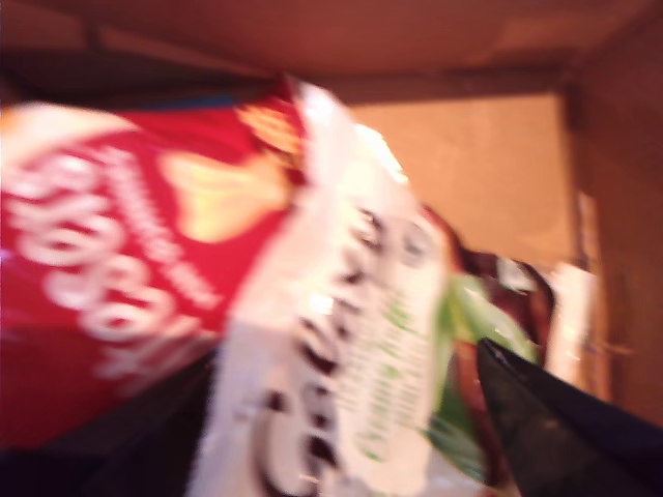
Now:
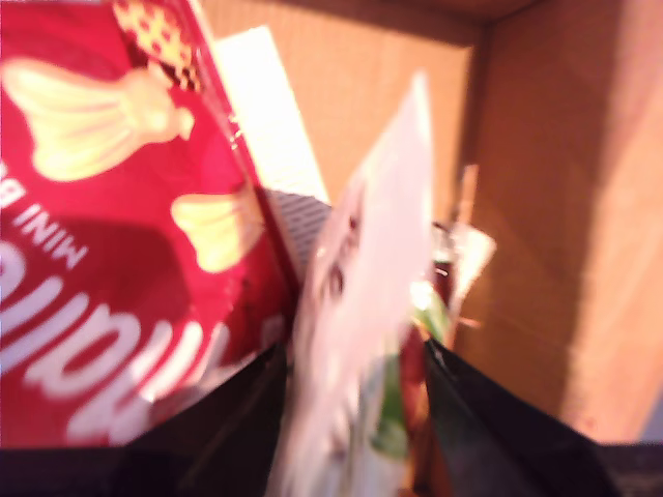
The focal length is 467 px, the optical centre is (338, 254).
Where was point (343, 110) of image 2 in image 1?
[447, 176]
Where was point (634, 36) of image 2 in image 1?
out of view
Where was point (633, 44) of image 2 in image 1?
out of view
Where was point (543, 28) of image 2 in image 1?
[625, 57]
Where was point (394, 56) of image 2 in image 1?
[484, 118]
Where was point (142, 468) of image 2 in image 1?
on the gripper
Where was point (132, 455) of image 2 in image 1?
on the gripper
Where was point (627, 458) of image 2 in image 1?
on the gripper
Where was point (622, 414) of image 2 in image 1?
out of view
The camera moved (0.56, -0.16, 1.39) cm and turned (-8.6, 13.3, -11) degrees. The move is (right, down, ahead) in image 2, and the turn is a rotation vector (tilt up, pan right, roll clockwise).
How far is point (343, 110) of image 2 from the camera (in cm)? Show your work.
Same point in image 1: (447, 176)
Lens distortion: small
Corrected for the turn = (447, 176) rotated by (8.6, -13.3, 11) degrees = (358, 118)
Disparity in x = 358 − 343 = 15 px
Pixels from centre = 358 − 338 = 20 px
Depth = (focal length × move right − pixels from centre × move ahead) ÷ disparity = (467 × 0.56 − 20 × 1.39) ÷ 15 = (261.52 − 27.8) ÷ 15 = 233.72 ÷ 15 = 15.6 cm
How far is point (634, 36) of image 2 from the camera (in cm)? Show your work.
Same point in image 1: out of view, so can't triangulate
Estimated depth ≈ 12.2 cm
